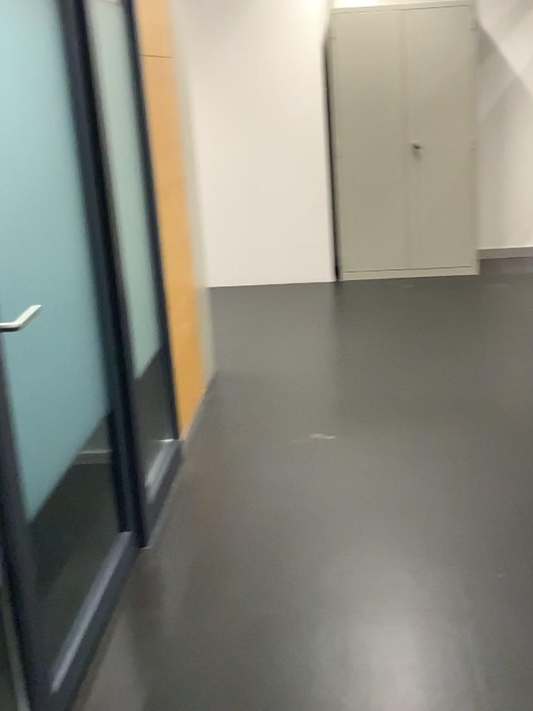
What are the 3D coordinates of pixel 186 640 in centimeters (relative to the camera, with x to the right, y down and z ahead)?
(-21, 77, 246)

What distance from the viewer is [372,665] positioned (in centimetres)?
230

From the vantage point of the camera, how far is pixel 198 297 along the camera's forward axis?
3922 mm

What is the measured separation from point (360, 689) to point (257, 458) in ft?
4.62

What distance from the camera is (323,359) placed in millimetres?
4554

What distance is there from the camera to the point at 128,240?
2846 mm

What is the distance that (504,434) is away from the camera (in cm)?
358

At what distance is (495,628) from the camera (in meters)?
2.39

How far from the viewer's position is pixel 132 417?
9.27ft

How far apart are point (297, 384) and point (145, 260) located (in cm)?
150

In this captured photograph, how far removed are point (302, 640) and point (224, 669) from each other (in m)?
0.23

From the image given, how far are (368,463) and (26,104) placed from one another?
1968 mm

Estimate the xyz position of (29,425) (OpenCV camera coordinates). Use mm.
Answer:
(-574, 169, 2194)

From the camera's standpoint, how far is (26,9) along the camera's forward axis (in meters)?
2.05

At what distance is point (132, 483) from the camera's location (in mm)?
2840

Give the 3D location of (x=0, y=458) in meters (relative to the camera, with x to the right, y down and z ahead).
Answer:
(-0.53, 0.20, 1.80)
